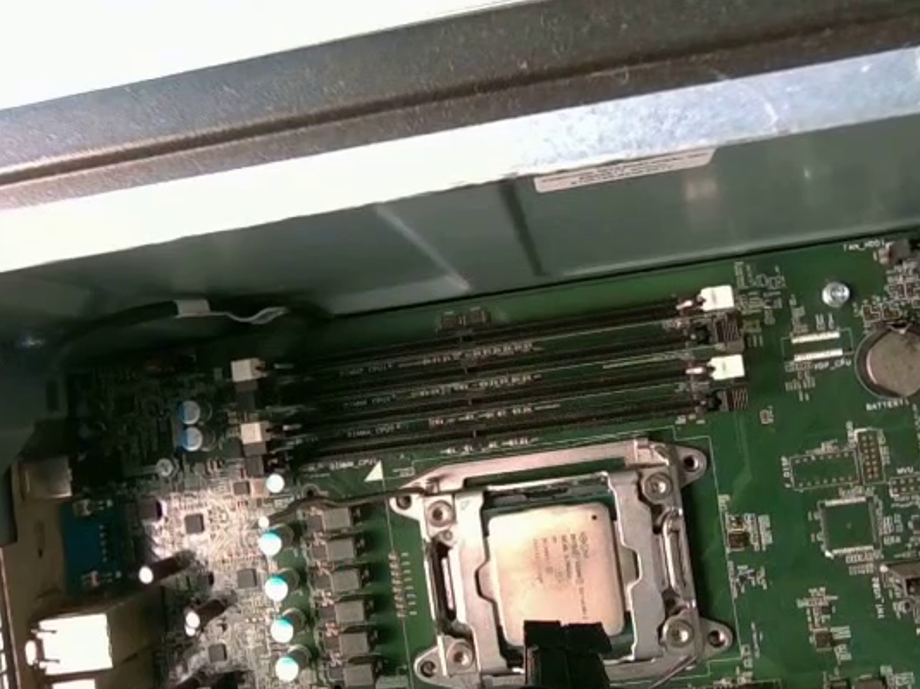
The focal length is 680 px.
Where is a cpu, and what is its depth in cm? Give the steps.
Pixel: (557, 567)
Endpoints: (488, 580), (617, 566)
Size in pixels = sqrt((617 - 488)**2 + (580 - 566)**2) = 130 px
Physical size ~ 4.1 cm
Depth = focal length * physical size / size in pixels = 680 * 4.1 / 130 = 21.4 cm
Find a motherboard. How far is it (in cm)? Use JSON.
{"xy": [858, 512], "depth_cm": 21.2}
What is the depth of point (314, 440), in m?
0.228
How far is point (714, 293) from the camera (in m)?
0.201
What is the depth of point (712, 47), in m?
0.071
